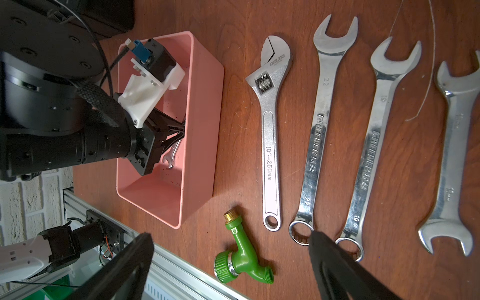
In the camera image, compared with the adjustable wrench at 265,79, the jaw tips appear lower.
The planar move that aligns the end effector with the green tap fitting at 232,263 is 0.3 cm to the left and 16.6 cm down.
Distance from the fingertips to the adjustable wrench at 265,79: 18.8 cm.
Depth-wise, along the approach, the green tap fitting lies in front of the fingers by 9.0 cm.
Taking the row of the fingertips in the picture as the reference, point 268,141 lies above it.
